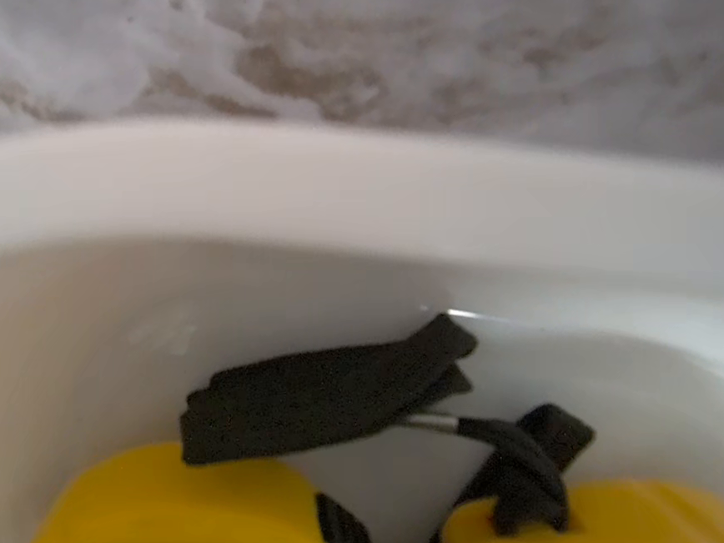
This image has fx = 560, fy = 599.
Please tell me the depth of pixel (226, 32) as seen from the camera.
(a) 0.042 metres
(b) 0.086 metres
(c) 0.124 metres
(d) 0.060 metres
b
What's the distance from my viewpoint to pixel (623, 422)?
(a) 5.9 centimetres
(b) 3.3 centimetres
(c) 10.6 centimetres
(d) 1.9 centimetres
c
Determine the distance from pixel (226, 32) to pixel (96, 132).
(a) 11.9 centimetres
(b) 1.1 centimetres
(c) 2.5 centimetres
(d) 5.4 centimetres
c
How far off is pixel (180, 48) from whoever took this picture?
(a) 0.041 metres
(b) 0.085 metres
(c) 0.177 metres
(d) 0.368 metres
b
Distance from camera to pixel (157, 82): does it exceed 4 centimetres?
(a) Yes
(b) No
a
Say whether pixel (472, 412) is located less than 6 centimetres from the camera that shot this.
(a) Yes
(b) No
b
